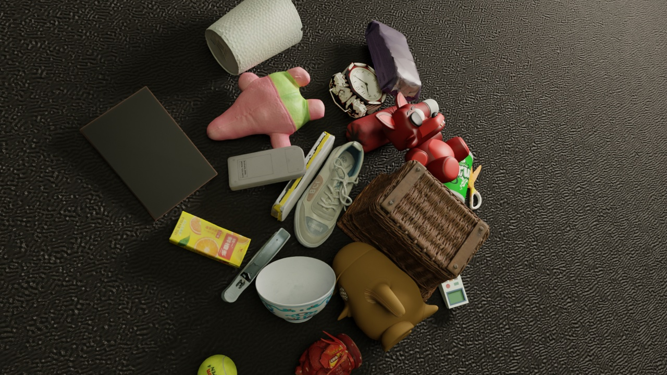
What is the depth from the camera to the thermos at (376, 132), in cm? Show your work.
Edges: (359, 142), (432, 99)
Actual span across the line of sight: about 19.1 cm
Span in the image = sqrt((432 - 359)^2 + (142 - 99)^2) = 85 px
Focal length: about 480 px
Distance from the camera = focal length * actual span / span in the image = 480 * 19.1 / 85 = 107.9 cm
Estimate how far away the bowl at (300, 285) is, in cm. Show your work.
Edges: (255, 284), (336, 284)
Actual span across the line of sight: about 14.8 cm
Span in the image = 336 - 255 = 81 px
Distance from the camera = focal length * actual span / span in the image = 480 * 14.8 / 81 = 87.7 cm
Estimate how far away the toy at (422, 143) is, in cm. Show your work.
Edges: (396, 97), (459, 171)
Actual span across the line of sight: about 20.0 cm
Span in the image = sqrt((459 - 396)^2 + (171 - 97)^2) = 97 px
Distance from the camera = focal length * actual span / span in the image = 480 * 20.0 / 97 = 99.0 cm
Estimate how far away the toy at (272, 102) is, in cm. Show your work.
Edges: (206, 127), (324, 114)
Actual span across the line of sight: about 23.9 cm
Span in the image = sqrt((324 - 206)^2 + (127 - 114)^2) = 119 px
Distance from the camera = focal length * actual span / span in the image = 480 * 23.9 / 119 = 96.4 cm
